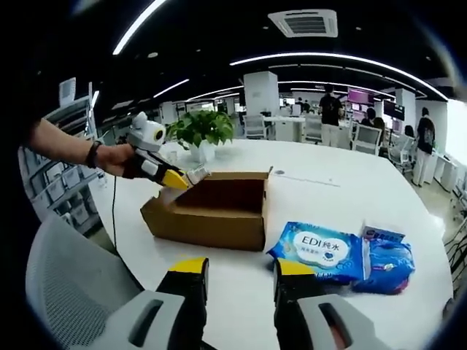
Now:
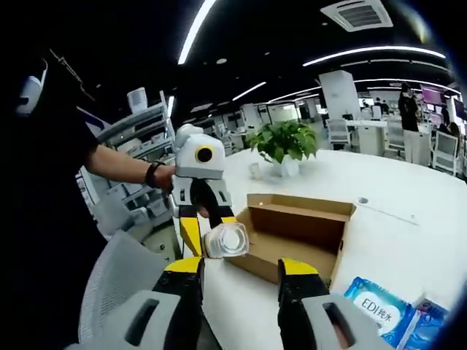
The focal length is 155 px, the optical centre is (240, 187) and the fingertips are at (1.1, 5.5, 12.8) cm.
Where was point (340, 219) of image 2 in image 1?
[259, 178]
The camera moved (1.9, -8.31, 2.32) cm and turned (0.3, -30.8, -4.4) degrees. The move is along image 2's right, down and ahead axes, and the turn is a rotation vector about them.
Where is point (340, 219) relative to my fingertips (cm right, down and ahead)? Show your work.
Match in image 1: (259, 178)
Lens distortion: too large to triangulate
Depth by eye ≈ 28.9 cm
Right of the camera ≈ 22.4 cm
Down from the camera ≈ 7.2 cm
From the fingertips = (right, down, depth) − fingertips = (22.4, 7.2, 28.9) − (1.1, 5.5, 12.8) = (21.3, 1.7, 16.1) cm
Between the fingers? no
